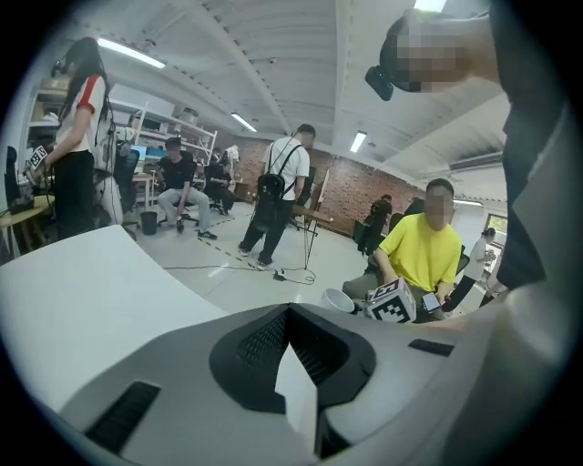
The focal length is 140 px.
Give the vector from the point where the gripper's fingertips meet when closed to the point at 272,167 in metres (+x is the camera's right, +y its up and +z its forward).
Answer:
(-0.192, 0.721, 1.179)

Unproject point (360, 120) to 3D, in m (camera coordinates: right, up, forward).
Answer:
(1.509, 2.482, 2.323)

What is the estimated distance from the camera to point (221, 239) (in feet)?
6.396

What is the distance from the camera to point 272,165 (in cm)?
128.6

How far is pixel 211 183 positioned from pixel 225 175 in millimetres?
358

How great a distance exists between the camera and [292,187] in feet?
4.437

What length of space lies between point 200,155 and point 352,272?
15.680 ft

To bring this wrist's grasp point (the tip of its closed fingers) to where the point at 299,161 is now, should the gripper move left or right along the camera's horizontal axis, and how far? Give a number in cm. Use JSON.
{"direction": "right", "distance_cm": 7.0}

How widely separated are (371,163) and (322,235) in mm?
2879

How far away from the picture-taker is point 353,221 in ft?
14.447

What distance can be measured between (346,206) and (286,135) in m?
3.156

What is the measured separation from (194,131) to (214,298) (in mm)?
3925

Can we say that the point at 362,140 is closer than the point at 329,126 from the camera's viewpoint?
Yes

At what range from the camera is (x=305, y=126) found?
1207 millimetres

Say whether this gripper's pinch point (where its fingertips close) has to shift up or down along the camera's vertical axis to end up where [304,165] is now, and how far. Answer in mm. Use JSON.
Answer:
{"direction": "up", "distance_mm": 727}

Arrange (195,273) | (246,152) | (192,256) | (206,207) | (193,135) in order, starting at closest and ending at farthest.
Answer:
(195,273), (192,256), (206,207), (193,135), (246,152)

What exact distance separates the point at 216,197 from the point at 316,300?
2.869m

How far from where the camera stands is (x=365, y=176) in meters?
3.961

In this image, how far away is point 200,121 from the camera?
311.9 centimetres

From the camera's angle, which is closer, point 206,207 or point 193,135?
point 206,207

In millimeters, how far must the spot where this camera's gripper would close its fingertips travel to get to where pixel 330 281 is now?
1837

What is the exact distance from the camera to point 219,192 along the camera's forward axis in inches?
109.58

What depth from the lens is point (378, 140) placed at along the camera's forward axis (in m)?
2.807

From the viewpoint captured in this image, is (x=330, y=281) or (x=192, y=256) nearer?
(x=192, y=256)

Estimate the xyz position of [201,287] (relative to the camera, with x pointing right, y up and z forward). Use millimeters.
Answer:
(-799, -480, 1061)

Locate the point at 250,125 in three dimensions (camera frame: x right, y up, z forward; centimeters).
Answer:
(-124.2, 328.8, 343.6)

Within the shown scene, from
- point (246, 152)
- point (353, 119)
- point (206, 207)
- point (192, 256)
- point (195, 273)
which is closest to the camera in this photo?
point (195, 273)
